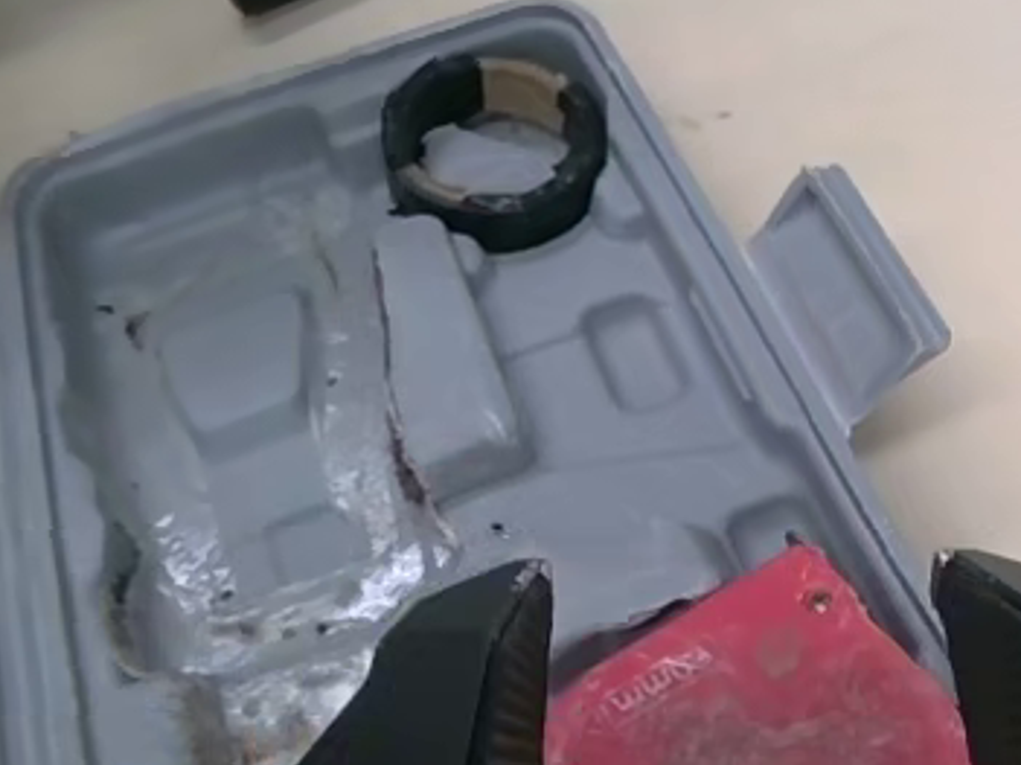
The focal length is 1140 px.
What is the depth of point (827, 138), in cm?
24.3
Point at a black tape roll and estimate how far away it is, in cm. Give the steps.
Pixel: (458, 88)
Edge pixels: (381, 114), (594, 184)
Span in pixels = sqrt((594 - 381)**2 + (184 - 114)**2) = 224 px
Actual span ~ 4.5 cm
Depth = focal length * actual span / span in pixels = 1140 * 4.5 / 224 = 22.9 cm
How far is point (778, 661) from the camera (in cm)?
16.0
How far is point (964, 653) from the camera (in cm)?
10.7
